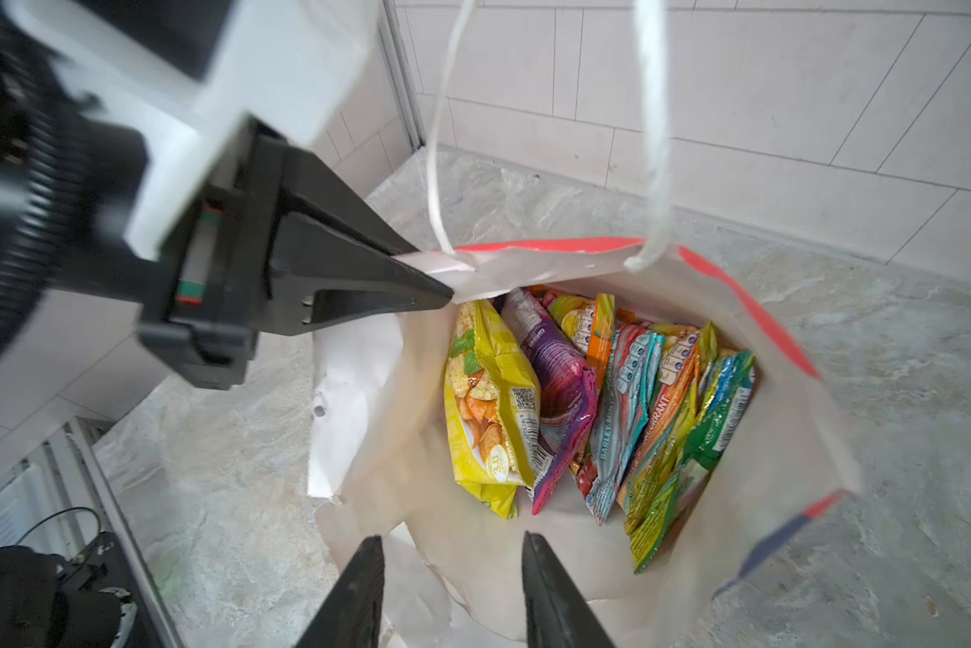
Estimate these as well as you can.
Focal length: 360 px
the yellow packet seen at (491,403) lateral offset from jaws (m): right: 0.028
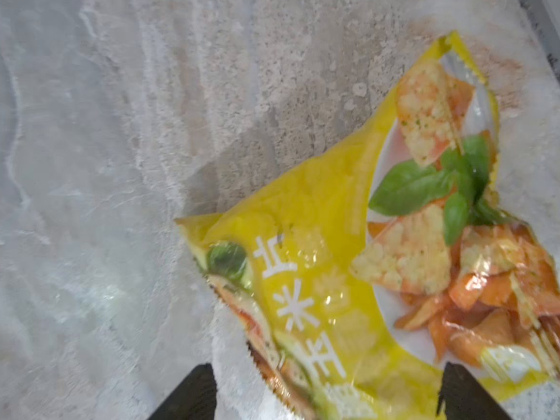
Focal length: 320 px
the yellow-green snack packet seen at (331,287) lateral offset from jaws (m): right: 0.003
